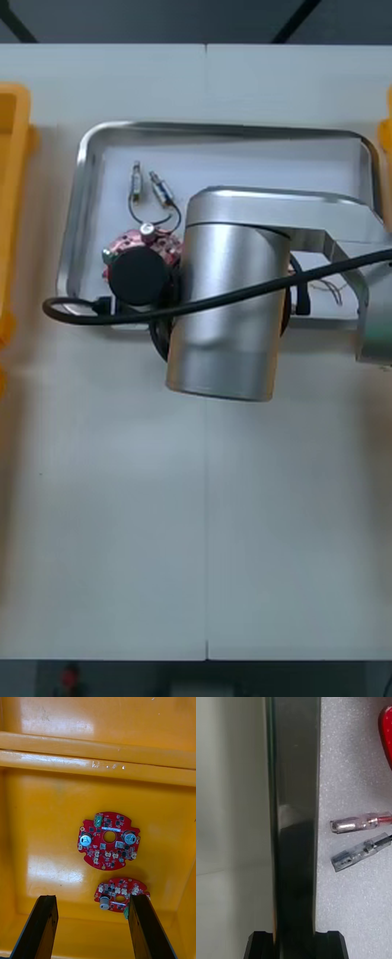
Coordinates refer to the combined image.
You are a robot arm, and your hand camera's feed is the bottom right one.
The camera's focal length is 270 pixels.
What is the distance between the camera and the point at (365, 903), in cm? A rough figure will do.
approx. 15 centimetres
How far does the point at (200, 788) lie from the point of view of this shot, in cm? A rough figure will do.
approx. 10 centimetres
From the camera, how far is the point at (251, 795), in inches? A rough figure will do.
approx. 4 inches
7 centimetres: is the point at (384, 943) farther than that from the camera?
yes
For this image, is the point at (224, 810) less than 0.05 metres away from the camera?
no
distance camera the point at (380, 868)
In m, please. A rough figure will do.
approx. 0.14 metres
